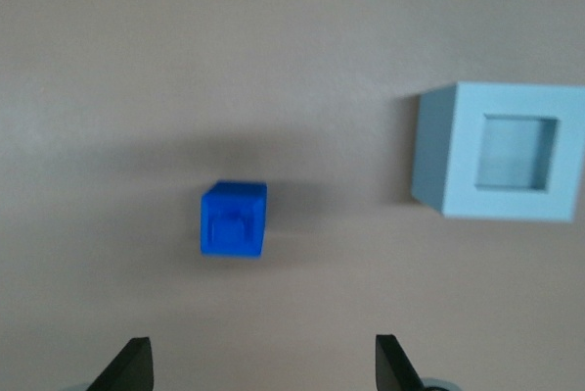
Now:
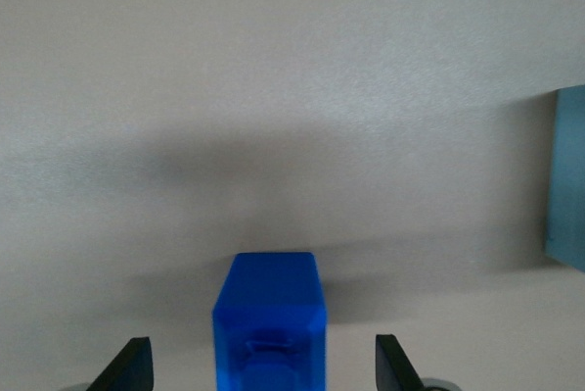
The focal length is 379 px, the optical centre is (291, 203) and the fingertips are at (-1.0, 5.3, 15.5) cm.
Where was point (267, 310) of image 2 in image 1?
[232, 198]
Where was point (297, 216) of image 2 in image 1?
[258, 159]
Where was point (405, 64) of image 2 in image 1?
[329, 69]
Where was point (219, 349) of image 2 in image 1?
[204, 216]
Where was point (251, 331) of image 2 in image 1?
[222, 209]
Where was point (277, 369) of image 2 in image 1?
[233, 224]
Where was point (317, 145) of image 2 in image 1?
[273, 116]
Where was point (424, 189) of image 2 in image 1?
[337, 147]
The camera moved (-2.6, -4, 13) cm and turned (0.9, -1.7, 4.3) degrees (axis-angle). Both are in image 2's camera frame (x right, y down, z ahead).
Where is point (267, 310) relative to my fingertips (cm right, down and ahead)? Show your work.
Same point in image 1: (232, 198)
Lens distortion: small
With the camera's turn undone = (232, 198) rotated by (-0.9, 1.7, -4.3) degrees = (243, 208)
Disparity in y = 208 - 310 = -102 px
Pixels from centre = 208 - 203 = 5 px
Depth = (focal length · move down - pixels from centre · move ahead) / disparity = (379 · (-4) - 5 · 13) / (-102) = (-1516 - 65) / (-102) = -1581 / (-102) = 15.5 cm
Right of the camera = (x - centre x) · depth / focal length = (267 - 291) · 15.5 / 379 = -1.0 cm
Down from the camera = (y - centre y) · depth / focal length = (310 - 203) · 15.5 / 379 = 4.4 cm
From the fingertips = (right, down, depth) - fingertips = (-1.0, 4.4, 15.5) - (-1.0, 5.3, 15.5) = (0.0, -0.9, 0.0) cm
Is that point where the fingertips would close? yes
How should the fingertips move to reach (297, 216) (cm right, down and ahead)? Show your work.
Same point in image 1: (258, 159)
Lens distortion: small
With the camera's turn undone = (258, 159) rotated by (-0.9, 1.7, -4.3) degrees = (266, 167)
Disparity in y = 167 - 216 = -49 px
Pixels from centre = 167 - 203 = -36 px
Depth = (focal length · move down - pixels from centre · move ahead) / disparity = (379 · (-4) - (-36) · 13) / (-49) = (-1516 - (-468)) / (-49) = -1048 / (-49) = 21.4 cm
Right of the camera = (x - centre x) · depth / focal length = (297 - 291) · 21.4 / 379 = 0.3 cm
Down from the camera = (y - centre y) · depth / focal length = (216 - 203) · 21.4 / 379 = 0.7 cm
From the fingertips = (right, down, depth) - fingertips = (0.3, 0.7, 21.4) - (-1.0, 5.3, 15.5) = (1.3, -4.6, 5.9) cm
Is that point where the fingertips would close? no
